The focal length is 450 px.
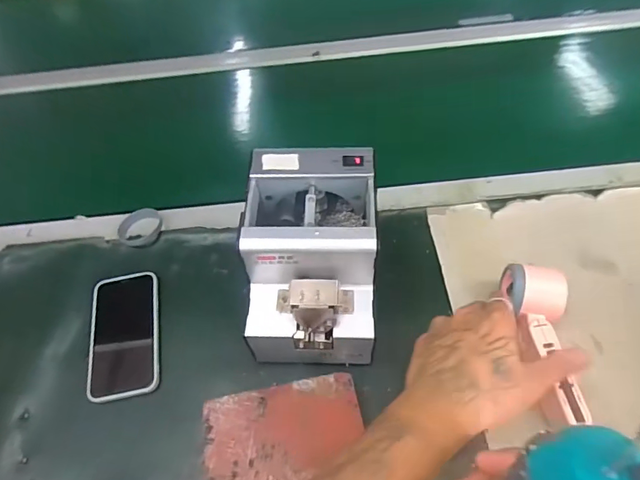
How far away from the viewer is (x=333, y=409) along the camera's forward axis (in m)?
0.413

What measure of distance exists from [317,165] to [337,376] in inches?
8.12

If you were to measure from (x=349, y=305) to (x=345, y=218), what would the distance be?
0.100 m

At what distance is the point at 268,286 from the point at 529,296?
261 mm

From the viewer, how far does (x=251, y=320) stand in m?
0.426

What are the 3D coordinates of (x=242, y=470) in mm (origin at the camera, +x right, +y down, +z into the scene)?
(-68, 202, 387)

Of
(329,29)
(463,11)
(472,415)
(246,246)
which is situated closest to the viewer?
(472,415)

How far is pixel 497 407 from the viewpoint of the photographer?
326 mm

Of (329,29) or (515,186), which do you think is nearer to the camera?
(515,186)

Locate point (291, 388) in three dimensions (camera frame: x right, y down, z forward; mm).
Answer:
(-27, 141, 424)

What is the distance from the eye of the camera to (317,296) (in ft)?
1.352

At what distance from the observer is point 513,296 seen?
0.464 m

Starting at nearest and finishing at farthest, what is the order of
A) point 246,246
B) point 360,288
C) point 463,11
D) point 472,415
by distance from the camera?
point 472,415 → point 246,246 → point 360,288 → point 463,11

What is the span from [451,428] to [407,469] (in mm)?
43

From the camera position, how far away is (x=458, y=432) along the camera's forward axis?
31.9 centimetres

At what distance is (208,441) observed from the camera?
0.401m

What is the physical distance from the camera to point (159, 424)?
45.0 cm

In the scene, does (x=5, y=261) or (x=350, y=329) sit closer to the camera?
(x=350, y=329)

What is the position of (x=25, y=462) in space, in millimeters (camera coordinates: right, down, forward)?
(-290, 219, 433)

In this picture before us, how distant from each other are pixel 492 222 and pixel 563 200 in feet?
0.299

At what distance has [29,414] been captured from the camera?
452mm

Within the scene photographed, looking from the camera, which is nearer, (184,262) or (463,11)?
(184,262)

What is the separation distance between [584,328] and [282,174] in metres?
0.360
